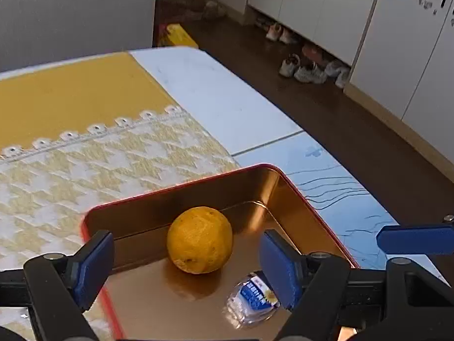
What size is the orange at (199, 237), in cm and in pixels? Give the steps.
Real size ≈ 5.3 cm
Opposite edges: (199, 206), (199, 273)
Size in pixels = 273 − 206 = 67 px
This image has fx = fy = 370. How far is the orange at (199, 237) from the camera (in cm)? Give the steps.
Depth = focal length × real size ÷ size in pixels = 370 × 5.3 ÷ 67 = 29.3 cm
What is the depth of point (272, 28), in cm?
249.9
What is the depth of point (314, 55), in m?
2.264
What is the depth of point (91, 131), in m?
0.435
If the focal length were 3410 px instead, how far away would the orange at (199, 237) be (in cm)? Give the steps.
Depth = focal length × real size ÷ size in pixels = 3410 × 5.3 ÷ 67 = 269.7 cm
